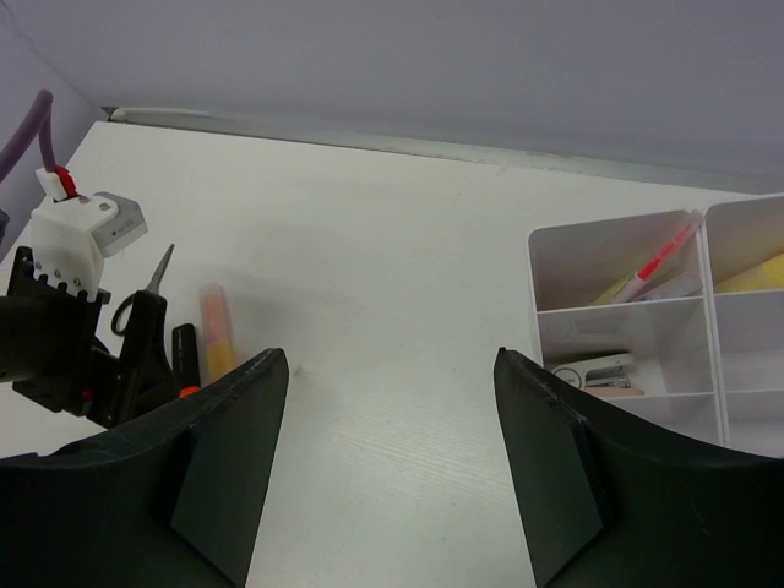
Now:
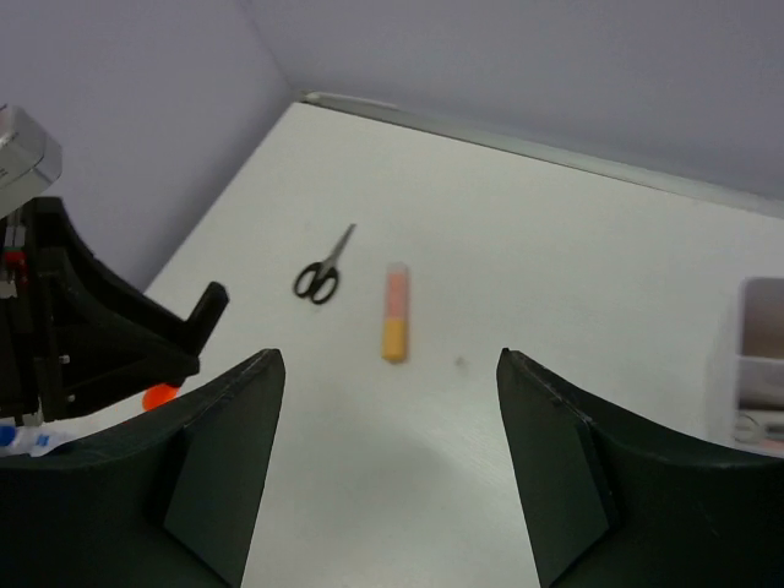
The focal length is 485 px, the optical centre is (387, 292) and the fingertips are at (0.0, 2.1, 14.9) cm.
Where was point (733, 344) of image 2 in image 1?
[533, 300]
